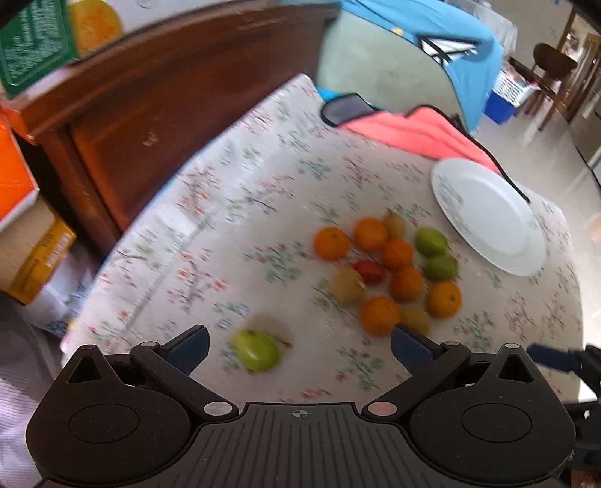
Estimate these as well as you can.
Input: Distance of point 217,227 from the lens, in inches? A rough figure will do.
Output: approx. 10 in
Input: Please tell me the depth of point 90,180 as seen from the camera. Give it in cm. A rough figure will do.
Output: approx. 18 cm
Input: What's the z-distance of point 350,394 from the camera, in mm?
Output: approx. 197 mm
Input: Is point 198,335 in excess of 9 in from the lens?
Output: no
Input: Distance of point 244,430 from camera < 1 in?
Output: no
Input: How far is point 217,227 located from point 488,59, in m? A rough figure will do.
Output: approx. 0.48 m
